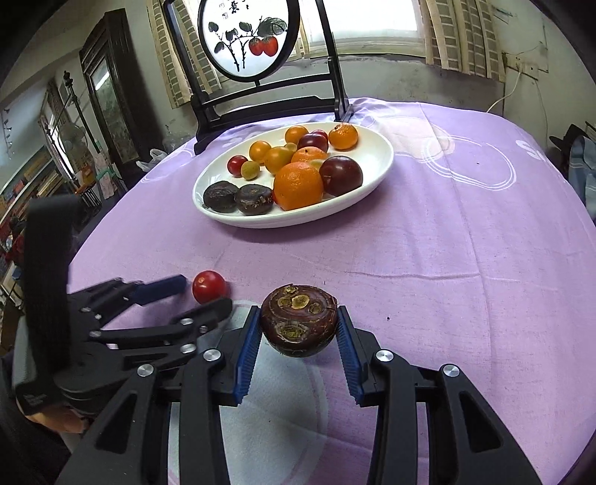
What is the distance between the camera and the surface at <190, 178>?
Around 368 mm
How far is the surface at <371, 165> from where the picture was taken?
Around 256 mm
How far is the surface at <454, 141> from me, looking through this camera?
Around 268 mm
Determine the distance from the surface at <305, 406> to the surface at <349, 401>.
Around 28 mm
